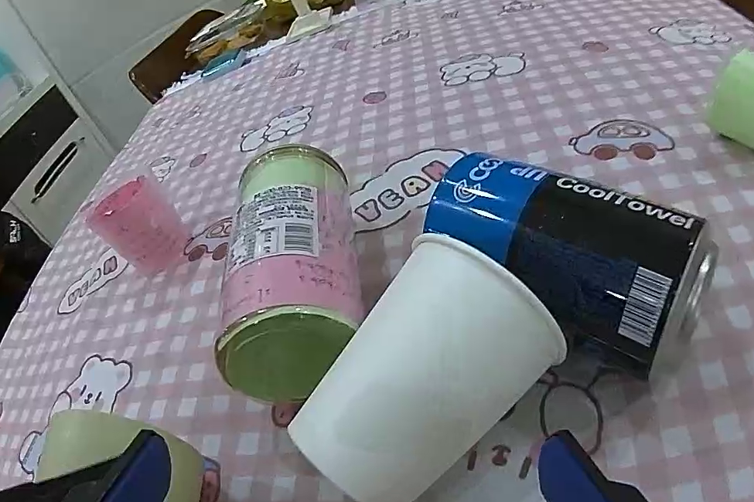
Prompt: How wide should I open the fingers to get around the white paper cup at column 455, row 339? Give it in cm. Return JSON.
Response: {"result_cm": 5.7}

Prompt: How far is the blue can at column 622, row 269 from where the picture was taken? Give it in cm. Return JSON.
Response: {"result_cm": 13.7}

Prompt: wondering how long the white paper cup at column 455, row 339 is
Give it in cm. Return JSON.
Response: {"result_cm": 8.7}

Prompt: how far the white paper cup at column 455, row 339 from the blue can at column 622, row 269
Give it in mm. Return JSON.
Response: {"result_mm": 61}

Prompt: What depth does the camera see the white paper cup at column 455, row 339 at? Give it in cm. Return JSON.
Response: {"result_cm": 14.9}

